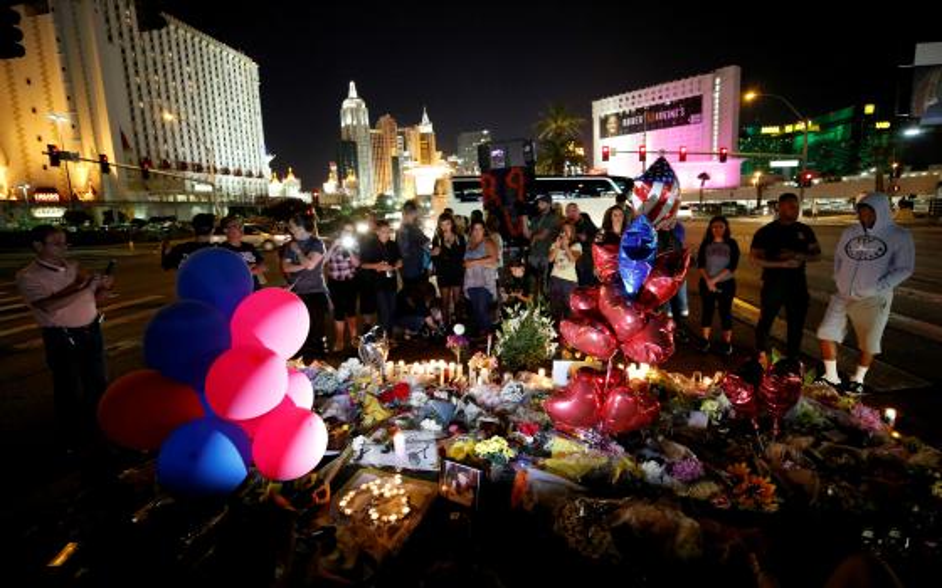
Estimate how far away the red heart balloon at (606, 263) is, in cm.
347.3
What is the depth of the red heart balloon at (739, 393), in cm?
376.4
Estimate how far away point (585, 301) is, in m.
3.523
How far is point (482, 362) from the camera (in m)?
5.164
